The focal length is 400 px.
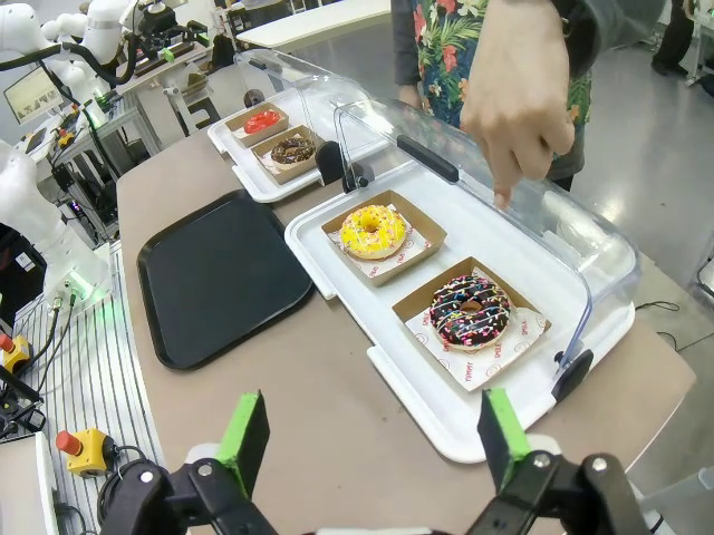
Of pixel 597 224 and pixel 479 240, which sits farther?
pixel 479 240

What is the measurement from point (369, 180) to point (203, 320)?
0.34m

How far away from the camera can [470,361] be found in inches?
17.14

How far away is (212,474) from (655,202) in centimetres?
216.3

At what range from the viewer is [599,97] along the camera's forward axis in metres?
2.30

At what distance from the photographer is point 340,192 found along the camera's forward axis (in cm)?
68.8

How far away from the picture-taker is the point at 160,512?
7.9 centimetres

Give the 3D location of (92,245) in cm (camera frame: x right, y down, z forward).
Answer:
(-166.9, -18.9, 214.8)

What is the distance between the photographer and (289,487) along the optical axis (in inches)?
15.10

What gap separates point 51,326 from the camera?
836 mm

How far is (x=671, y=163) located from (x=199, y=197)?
2.37 m

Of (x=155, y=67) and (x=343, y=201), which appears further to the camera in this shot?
(x=155, y=67)

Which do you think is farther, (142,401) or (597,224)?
(142,401)

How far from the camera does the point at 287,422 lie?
435 millimetres

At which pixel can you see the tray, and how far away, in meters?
[219,280], 0.609 meters

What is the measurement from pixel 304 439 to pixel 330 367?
94mm

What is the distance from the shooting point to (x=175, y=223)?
0.73 m

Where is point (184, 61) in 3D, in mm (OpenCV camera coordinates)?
(-918, -1137, 1792)
